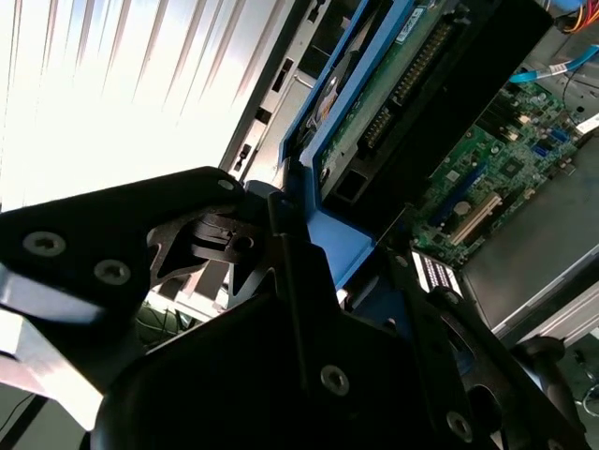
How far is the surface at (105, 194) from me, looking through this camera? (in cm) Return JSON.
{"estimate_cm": 8.4}
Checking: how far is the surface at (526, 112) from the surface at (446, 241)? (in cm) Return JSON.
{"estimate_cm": 18.8}
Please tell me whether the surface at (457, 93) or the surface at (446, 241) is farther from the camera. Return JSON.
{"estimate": "surface at (446, 241)"}
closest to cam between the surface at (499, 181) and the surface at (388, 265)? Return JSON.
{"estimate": "surface at (388, 265)"}
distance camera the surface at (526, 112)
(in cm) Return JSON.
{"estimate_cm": 42.0}
